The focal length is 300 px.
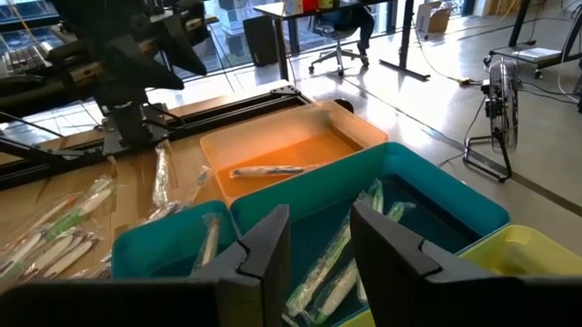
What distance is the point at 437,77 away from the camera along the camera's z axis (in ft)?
9.467

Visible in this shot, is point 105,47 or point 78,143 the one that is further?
point 78,143

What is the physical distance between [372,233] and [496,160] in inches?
80.56

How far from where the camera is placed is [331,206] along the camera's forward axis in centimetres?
41.3

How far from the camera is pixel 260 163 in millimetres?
519

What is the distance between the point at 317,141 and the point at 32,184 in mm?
533

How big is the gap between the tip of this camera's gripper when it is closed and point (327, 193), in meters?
0.302

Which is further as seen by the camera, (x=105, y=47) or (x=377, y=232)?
(x=105, y=47)

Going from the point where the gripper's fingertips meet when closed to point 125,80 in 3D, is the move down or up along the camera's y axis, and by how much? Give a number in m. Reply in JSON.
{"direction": "up", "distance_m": 0.109}

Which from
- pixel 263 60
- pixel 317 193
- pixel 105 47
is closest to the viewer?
pixel 105 47

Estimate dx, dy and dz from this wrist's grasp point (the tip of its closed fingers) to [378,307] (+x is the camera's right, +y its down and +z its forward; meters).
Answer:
(0.012, 0.021, -0.030)

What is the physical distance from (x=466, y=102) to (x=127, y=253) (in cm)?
270.1

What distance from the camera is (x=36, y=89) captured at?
0.805 meters

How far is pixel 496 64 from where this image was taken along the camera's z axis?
158.3 centimetres

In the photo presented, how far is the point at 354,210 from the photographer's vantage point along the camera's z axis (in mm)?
99

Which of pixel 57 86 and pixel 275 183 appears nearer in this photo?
pixel 275 183

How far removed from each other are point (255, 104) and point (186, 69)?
38.8 cm

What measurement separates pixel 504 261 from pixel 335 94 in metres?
2.639

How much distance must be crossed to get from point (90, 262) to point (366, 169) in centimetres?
38.6

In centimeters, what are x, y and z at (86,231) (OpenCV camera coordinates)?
(-29.9, 9.7, 41.4)

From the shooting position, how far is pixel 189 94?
3.067 metres

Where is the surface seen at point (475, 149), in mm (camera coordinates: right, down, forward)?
(1133, -85, 1859)

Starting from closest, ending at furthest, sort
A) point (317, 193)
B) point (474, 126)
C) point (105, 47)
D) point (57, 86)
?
point (105, 47)
point (317, 193)
point (57, 86)
point (474, 126)

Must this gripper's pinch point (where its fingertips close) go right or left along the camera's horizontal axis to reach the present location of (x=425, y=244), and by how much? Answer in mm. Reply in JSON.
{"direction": "right", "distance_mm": 21}

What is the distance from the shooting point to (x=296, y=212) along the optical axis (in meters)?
0.396

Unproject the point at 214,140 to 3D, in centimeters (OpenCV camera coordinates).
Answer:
(-14.0, -3.8, 50.0)

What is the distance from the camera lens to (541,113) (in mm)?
2158
